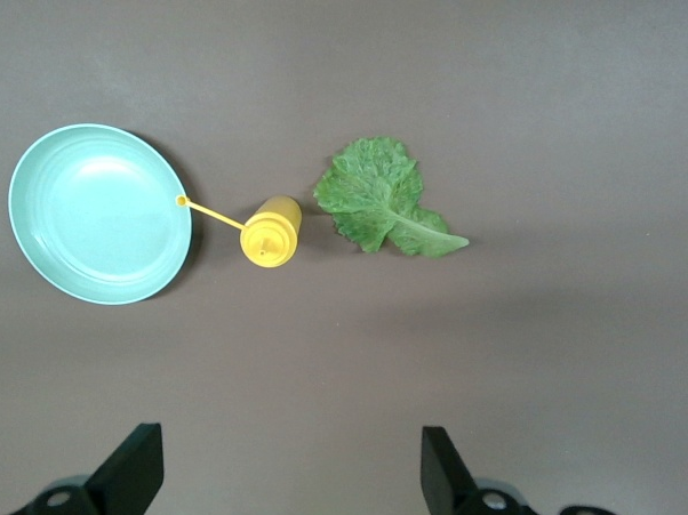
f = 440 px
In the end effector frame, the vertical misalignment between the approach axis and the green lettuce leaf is 11.8 centimetres up.
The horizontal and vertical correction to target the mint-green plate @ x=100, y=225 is 24.3 centimetres left and 7.7 centimetres up.
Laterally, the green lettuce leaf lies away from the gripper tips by 6.5 centimetres right.
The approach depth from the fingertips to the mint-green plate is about 35.3 centimetres.
